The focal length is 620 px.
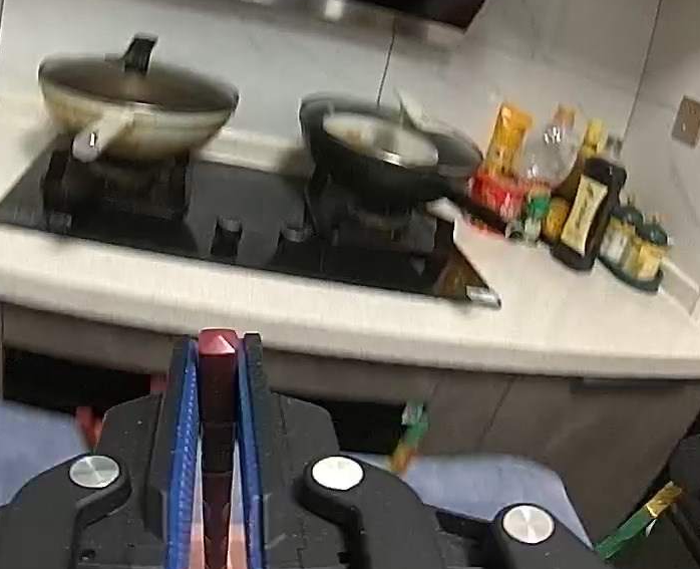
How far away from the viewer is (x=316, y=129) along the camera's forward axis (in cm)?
95.4

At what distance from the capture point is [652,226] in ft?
3.910

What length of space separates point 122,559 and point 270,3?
1142 mm

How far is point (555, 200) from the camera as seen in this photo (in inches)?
48.97

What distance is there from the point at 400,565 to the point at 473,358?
797mm

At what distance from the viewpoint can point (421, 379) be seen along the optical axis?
861 millimetres

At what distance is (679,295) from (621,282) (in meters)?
0.144

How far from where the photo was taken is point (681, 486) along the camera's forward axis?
18.8cm

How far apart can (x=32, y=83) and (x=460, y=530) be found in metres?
1.264

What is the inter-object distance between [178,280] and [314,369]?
213 mm

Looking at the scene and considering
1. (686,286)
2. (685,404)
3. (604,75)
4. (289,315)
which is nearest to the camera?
(289,315)

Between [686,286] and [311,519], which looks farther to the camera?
[686,286]

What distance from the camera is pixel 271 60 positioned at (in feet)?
3.814

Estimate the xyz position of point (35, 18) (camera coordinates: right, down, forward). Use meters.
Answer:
(-0.607, -0.518, 1.014)

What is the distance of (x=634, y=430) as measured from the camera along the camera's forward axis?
1049 mm

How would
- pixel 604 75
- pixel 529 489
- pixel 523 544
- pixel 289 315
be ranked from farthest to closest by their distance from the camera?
1. pixel 604 75
2. pixel 289 315
3. pixel 529 489
4. pixel 523 544

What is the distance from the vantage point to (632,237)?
123.0cm

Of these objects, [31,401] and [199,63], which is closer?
[31,401]

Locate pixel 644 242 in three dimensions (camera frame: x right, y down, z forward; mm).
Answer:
(623, -65, 1191)

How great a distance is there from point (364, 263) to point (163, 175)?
35.6cm

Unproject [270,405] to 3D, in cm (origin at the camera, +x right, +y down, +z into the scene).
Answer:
(-1.3, 2.1, 10.4)

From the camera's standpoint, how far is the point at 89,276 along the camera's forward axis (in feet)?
2.272

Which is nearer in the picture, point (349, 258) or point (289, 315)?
point (289, 315)
